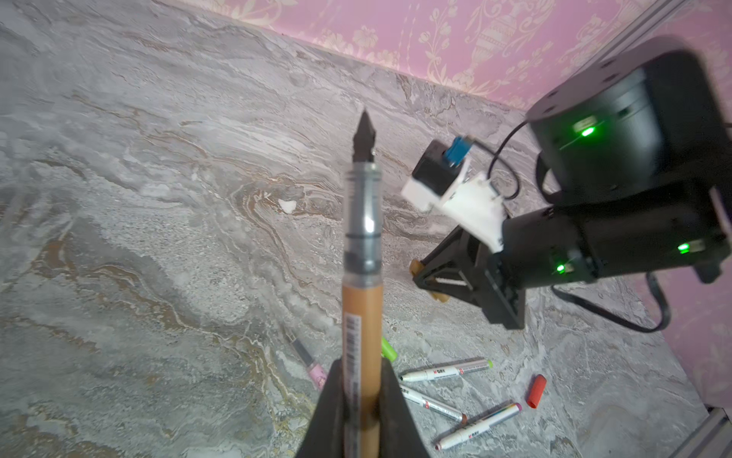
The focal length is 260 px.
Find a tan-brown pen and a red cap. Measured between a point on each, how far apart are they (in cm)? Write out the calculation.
Tan-brown pen: at (363, 317), depth ~ 6.8 cm
Red cap: at (535, 390), depth ~ 33.0 cm
Gap in the image plane ~ 28.4 cm
Depth gap = 33.0 - 6.8 = 26.2 cm
Distance = sqrt(gap in the image plane**2 + depth gap**2) = sqrt(28.4**2 + 26.2**2) = 38.6 cm
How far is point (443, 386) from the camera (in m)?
0.292
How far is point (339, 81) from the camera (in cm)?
45.4
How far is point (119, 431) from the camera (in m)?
0.182
